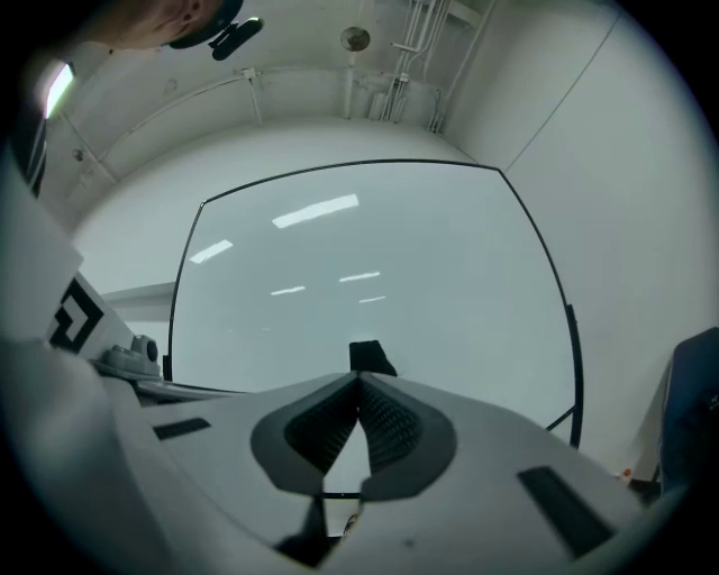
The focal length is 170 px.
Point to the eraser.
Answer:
[369, 356]

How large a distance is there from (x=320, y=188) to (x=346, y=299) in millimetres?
350

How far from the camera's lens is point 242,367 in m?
0.304

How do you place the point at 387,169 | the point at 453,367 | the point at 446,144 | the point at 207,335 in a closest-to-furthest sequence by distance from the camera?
the point at 453,367
the point at 207,335
the point at 387,169
the point at 446,144

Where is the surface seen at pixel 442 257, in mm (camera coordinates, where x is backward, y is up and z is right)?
(-368, 68, 185)

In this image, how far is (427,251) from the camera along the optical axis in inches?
14.76

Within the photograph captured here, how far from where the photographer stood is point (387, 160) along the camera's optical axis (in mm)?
492

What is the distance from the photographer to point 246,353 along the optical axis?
314 mm

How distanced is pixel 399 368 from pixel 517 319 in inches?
12.02

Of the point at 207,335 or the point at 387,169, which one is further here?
the point at 387,169

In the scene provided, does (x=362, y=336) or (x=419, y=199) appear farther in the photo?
(x=419, y=199)

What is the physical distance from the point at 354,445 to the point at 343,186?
0.627 m

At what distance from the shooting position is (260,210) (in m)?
0.440

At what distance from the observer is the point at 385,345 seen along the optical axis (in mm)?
312

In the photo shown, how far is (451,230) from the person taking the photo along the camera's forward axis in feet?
1.288

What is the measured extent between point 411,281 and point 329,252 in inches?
7.69

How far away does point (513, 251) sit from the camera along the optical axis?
0.370 meters

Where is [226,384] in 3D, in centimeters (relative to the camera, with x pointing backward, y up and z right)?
(-29.2, -22.1, -30.7)
